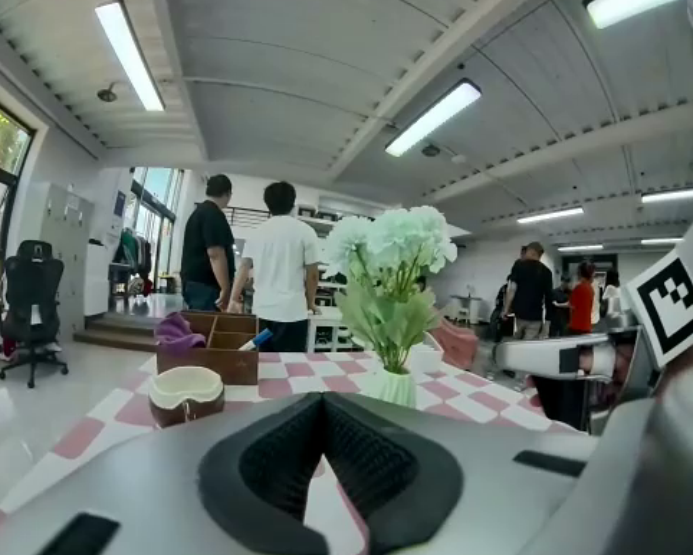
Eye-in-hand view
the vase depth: 0.19 metres.
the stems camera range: 0.21 metres.
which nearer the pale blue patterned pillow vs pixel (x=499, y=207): Not visible.
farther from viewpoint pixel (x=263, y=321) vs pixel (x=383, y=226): Pixel (x=263, y=321).
